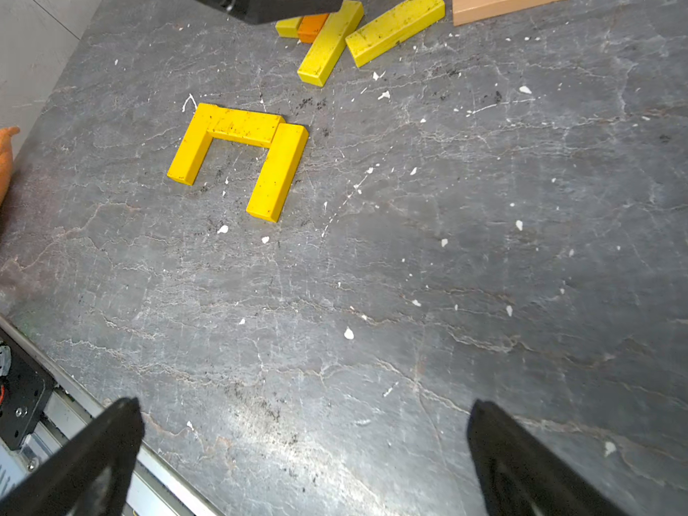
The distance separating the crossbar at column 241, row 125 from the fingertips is 30.7 cm.
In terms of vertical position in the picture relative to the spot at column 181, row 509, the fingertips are further up.
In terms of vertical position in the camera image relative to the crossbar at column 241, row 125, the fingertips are further down.
